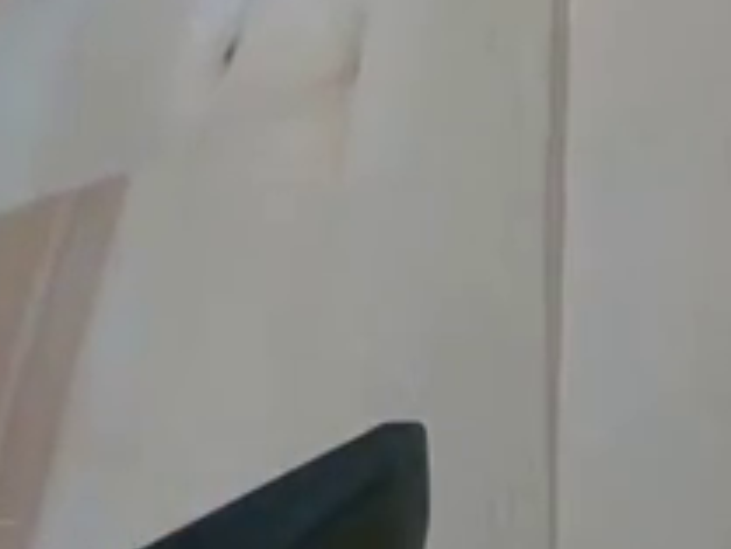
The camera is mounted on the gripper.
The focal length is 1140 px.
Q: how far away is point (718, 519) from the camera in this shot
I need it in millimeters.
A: The camera is separated from point (718, 519) by 134 mm.
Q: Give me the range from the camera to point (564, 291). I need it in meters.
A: Point (564, 291) lies at roughly 0.165 m from the camera.
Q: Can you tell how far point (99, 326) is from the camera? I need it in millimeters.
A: Measured from the camera, point (99, 326) is 224 mm away.
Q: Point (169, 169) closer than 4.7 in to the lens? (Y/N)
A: N
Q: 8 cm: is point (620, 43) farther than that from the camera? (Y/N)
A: Y
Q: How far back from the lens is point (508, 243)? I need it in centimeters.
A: Seen from the camera, point (508, 243) lies at a depth of 17.7 cm.
